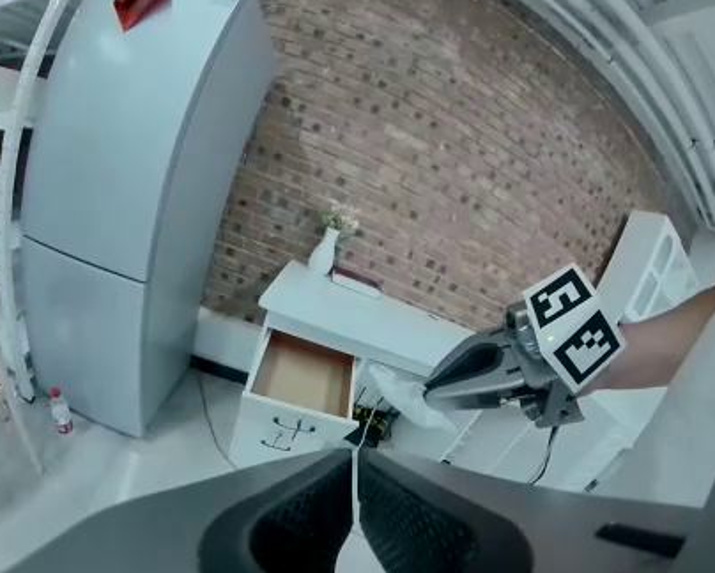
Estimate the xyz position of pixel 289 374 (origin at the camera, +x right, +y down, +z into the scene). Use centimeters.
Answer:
(-24.2, 30.6, 89.2)

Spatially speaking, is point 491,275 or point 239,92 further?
point 491,275

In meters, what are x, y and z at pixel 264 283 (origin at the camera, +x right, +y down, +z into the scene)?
(-0.502, -0.020, 1.408)

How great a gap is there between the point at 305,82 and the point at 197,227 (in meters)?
0.865

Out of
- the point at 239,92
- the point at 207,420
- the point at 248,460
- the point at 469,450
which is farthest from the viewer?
the point at 469,450

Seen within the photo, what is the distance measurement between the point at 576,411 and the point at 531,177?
62.89 inches

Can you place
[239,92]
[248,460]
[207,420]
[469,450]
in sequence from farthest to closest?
[469,450] → [207,420] → [248,460] → [239,92]

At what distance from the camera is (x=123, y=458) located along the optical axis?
0.734 meters

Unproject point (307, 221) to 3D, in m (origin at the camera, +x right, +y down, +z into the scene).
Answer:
(-0.254, -0.330, 1.340)

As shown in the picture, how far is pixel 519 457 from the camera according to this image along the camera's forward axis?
3.661ft

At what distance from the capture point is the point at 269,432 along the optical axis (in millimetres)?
939

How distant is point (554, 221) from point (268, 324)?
5.762ft

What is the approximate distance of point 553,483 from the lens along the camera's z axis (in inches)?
48.94

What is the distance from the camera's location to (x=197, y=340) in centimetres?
140.8

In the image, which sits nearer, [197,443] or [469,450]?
[197,443]

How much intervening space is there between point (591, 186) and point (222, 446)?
105.39 inches

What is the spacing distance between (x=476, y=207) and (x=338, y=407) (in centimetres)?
125.9

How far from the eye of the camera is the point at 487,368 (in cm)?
24.9

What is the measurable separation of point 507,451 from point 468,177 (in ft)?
4.782

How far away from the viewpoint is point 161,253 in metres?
0.730

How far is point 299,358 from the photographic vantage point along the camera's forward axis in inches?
37.68

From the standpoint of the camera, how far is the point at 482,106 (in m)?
1.251

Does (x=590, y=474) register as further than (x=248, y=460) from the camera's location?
Yes
